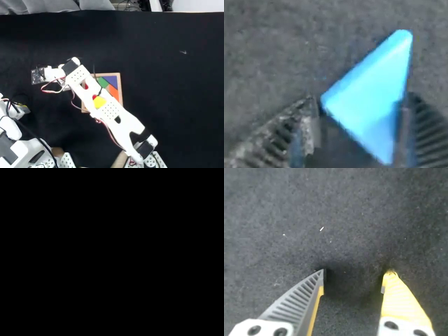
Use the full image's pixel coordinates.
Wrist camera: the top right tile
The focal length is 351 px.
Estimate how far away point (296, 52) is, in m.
0.113
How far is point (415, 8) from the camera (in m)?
0.117
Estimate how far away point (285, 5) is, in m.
0.107
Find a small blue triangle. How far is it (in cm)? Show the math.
Location: (370, 90)
Edges: (333, 85), (402, 98)
Size in the image = sqrt((402 - 333)^2 + (98 - 85)^2) = 70 px
Actual size: about 2.4 cm
Distance = focal length * actual size / size in the image = 351 * 2.4 / 70 = 12.0 cm
